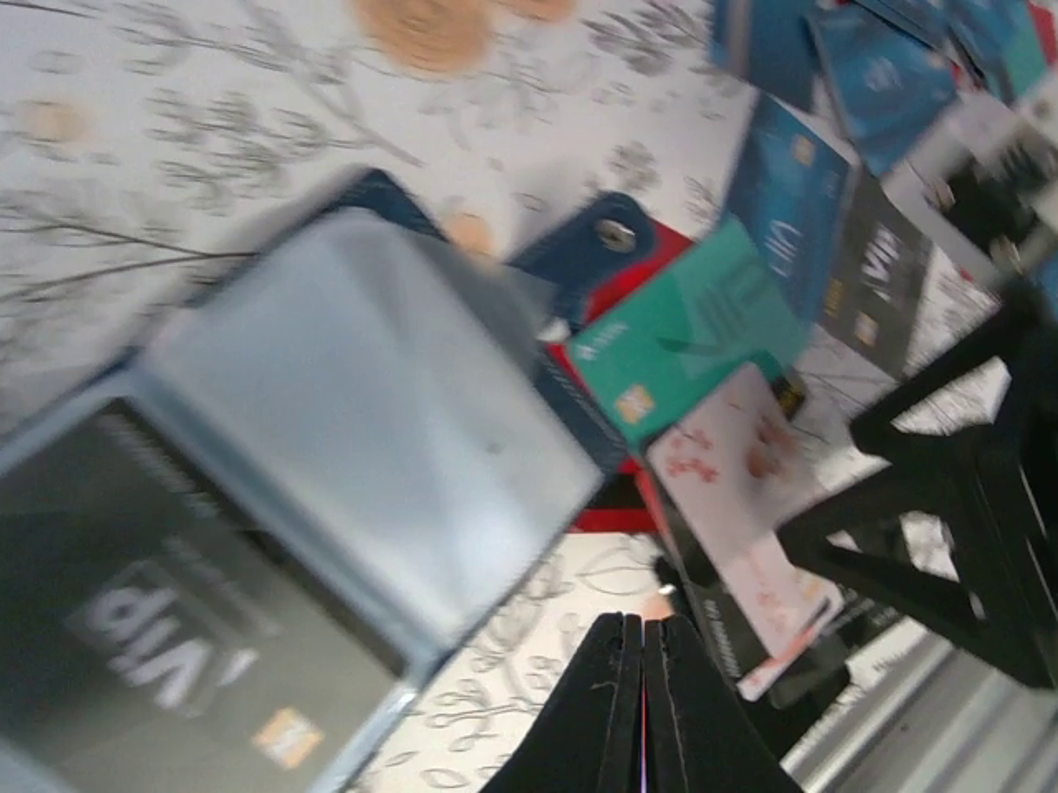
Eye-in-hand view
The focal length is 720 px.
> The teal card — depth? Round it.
24 centimetres
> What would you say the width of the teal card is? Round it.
4 centimetres
